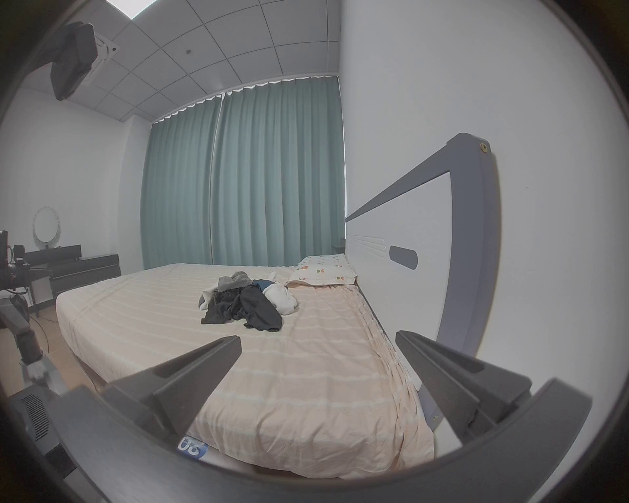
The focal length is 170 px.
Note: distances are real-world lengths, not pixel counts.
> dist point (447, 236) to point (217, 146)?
266.5 centimeters
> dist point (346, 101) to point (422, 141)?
160.6 centimeters
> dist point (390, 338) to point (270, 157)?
214.2 centimeters
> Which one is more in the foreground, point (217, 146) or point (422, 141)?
point (422, 141)
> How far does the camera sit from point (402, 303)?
35.9 centimeters
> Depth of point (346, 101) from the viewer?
128.4 centimeters
